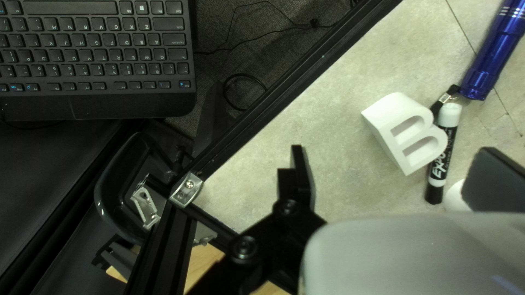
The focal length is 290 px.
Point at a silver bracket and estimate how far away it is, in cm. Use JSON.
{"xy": [188, 185], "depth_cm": 31.0}
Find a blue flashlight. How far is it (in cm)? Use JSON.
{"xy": [507, 30], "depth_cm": 24.3}
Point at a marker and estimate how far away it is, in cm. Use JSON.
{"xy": [451, 109], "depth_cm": 27.7}
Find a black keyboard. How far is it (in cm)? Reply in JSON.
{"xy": [97, 54], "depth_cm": 40.3}
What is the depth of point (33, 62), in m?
0.401
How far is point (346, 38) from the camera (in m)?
0.256
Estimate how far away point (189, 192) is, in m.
0.311
